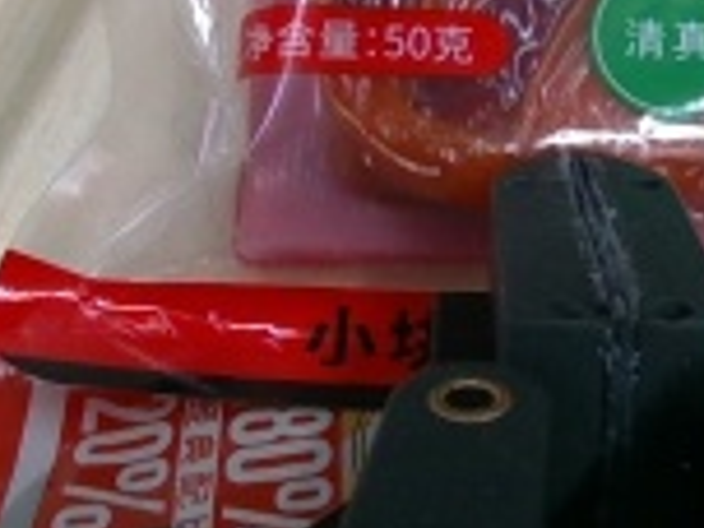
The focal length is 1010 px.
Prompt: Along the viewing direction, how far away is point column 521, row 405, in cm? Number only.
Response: 7

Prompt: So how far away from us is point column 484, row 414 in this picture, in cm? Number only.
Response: 7

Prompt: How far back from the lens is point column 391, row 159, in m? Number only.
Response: 0.09

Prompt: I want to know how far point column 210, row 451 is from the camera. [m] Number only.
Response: 0.10

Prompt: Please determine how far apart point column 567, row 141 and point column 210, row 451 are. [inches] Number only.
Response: 2

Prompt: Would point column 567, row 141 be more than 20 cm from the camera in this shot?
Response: No

